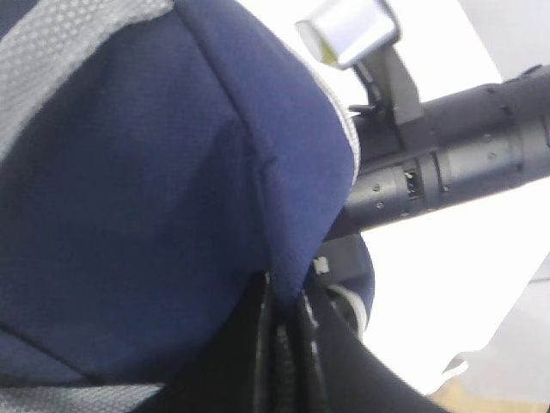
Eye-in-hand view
Looking through the camera, the blue fabric @ 284,285 is about 10.6 cm away.
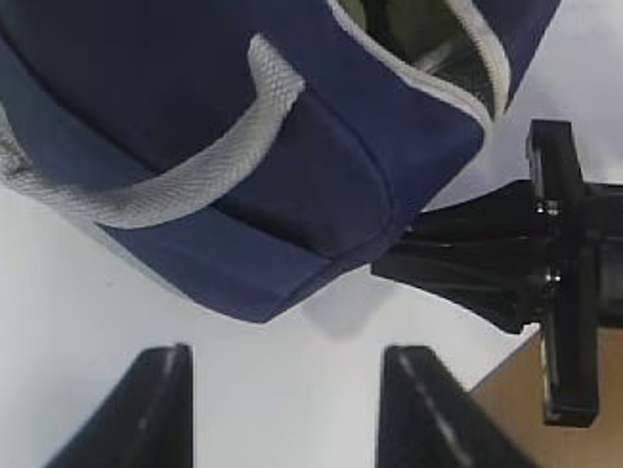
Looking through the camera, the spot at pixel 37,149 is about 35.1 cm away.
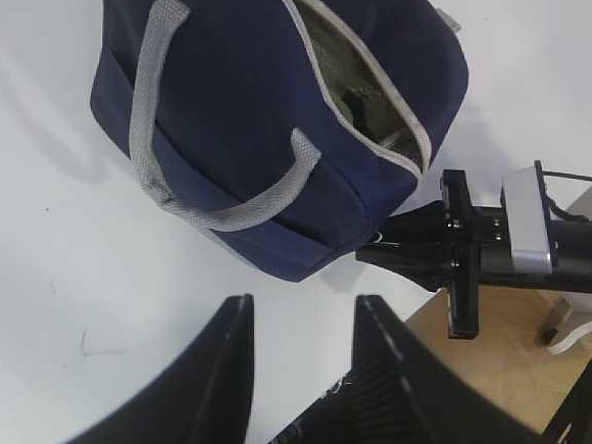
Looking through the camera, the spot at pixel 75,9 is about 45.6 cm away.
